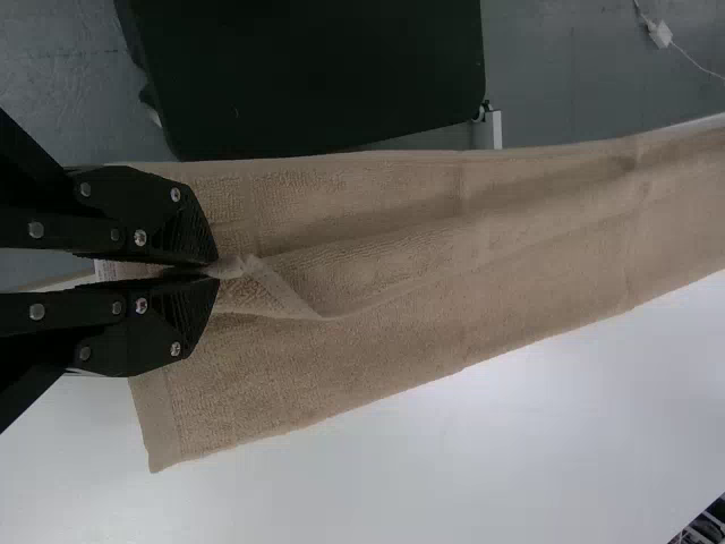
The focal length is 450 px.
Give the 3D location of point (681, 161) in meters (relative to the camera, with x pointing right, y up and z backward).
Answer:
(0.311, 0.107, -0.438)

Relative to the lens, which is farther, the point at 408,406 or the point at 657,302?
the point at 657,302

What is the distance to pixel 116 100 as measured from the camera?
95.8 centimetres

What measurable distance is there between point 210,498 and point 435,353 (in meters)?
0.18

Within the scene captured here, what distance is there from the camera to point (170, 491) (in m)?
0.27

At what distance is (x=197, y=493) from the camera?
0.27m

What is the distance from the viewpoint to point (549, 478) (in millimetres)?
459

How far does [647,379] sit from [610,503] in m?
0.16

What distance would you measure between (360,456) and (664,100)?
6.469ft

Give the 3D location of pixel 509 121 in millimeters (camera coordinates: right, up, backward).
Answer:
(442, 463, -1391)

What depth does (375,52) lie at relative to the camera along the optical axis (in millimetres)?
759

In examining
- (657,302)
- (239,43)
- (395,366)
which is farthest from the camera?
(239,43)

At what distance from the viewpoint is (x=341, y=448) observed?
0.32m

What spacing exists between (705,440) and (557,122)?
113.6 cm

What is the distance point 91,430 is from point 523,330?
1.043ft

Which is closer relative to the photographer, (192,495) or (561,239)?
(192,495)

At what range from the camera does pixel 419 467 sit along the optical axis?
361mm

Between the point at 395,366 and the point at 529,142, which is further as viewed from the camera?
the point at 529,142

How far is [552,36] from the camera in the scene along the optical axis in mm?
1383

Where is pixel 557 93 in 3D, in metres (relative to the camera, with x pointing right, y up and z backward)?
(0.621, 0.577, -1.449)

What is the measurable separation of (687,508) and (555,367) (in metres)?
0.45

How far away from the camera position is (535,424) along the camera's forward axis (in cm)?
42.6

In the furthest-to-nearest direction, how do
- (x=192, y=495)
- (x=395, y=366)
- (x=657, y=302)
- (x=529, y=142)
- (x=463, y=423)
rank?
(x=529, y=142) → (x=657, y=302) → (x=463, y=423) → (x=395, y=366) → (x=192, y=495)
